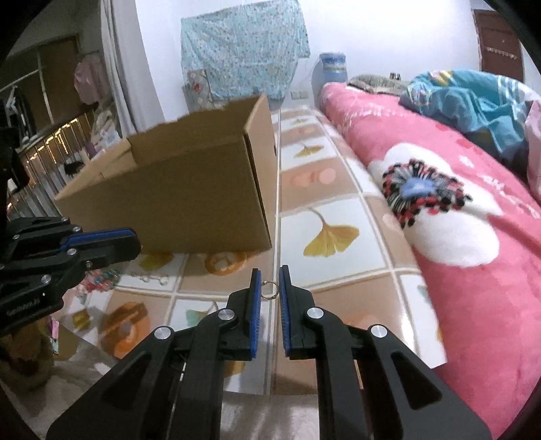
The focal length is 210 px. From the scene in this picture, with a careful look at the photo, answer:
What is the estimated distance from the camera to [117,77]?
1.133 metres

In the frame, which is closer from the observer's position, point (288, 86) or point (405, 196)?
point (405, 196)

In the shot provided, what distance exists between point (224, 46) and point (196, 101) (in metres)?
0.661

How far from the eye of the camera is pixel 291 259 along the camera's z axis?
0.181 metres

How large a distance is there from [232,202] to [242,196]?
0.010 meters

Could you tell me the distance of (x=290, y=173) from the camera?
0.951 feet

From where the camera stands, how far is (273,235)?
0.680 ft

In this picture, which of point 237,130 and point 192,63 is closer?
point 237,130

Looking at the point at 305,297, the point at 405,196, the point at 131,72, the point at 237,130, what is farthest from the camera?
the point at 131,72

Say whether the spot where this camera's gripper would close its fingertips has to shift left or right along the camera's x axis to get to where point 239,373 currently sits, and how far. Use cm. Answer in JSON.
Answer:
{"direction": "left", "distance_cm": 2.1}

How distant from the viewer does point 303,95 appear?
182.4 centimetres

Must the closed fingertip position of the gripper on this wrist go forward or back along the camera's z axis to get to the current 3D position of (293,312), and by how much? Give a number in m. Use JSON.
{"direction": "back", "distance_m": 0.050}

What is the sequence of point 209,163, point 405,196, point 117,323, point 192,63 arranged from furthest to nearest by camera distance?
point 192,63, point 405,196, point 117,323, point 209,163

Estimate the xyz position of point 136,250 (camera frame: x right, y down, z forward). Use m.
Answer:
(-0.087, 0.018, 0.118)

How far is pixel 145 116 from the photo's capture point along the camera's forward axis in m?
1.499

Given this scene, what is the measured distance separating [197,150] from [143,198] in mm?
76

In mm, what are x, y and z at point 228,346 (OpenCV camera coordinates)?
(-14, 44, 65)

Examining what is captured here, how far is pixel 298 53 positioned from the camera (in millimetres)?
1505

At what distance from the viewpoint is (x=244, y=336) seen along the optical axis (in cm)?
7.1

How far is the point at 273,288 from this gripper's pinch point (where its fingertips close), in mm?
41

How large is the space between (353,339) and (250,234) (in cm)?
13.5

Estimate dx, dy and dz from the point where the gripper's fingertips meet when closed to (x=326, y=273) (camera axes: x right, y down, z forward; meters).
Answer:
(0.045, 0.002, 0.027)

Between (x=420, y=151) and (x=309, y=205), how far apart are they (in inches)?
7.86

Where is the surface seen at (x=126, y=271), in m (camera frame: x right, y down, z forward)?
(-0.176, 0.059, 0.211)

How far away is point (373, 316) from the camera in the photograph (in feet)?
0.379

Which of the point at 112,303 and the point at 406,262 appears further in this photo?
the point at 112,303

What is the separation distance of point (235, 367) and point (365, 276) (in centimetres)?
11.7
